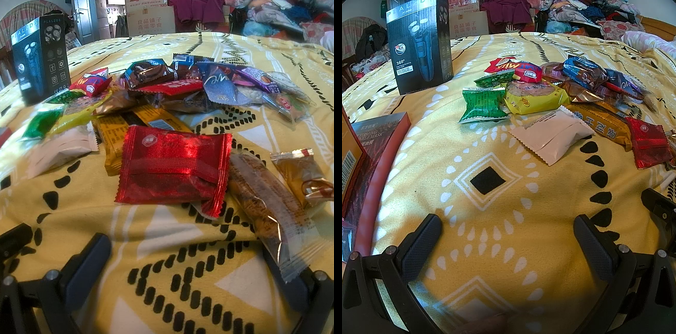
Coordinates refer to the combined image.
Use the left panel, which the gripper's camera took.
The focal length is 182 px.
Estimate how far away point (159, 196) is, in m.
0.11
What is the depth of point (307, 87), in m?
0.27
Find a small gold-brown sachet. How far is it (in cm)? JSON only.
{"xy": [301, 170], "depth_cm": 11.5}
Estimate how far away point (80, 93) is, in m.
0.20
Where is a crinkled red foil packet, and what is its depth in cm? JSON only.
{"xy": [174, 170], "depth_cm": 10.8}
